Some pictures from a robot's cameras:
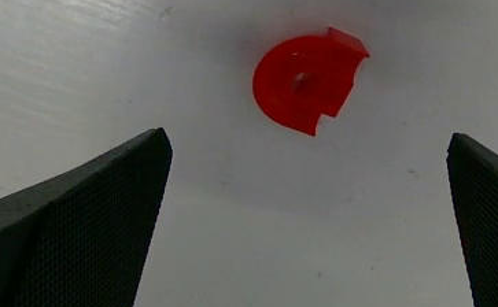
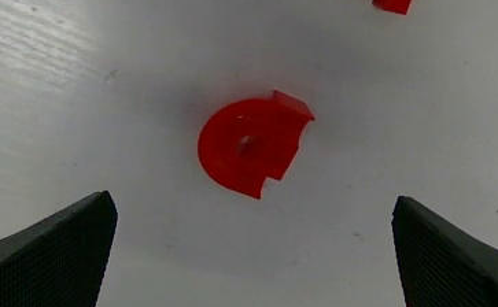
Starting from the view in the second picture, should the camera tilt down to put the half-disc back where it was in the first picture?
yes
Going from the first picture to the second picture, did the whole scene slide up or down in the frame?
down
